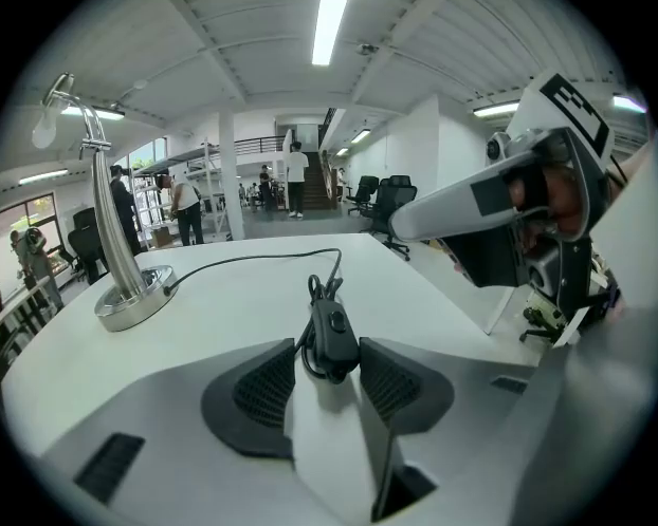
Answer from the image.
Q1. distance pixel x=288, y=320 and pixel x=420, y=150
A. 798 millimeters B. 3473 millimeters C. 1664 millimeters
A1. B. 3473 millimeters

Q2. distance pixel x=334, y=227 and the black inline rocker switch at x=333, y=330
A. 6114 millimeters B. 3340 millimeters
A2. B. 3340 millimeters

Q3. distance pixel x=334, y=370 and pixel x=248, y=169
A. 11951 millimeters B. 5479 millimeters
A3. B. 5479 millimeters

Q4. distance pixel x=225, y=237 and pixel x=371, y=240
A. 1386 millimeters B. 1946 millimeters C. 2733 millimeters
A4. C. 2733 millimeters

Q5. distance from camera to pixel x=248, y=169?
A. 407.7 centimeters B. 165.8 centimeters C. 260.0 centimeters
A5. A. 407.7 centimeters

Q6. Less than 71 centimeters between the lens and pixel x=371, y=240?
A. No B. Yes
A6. B. Yes

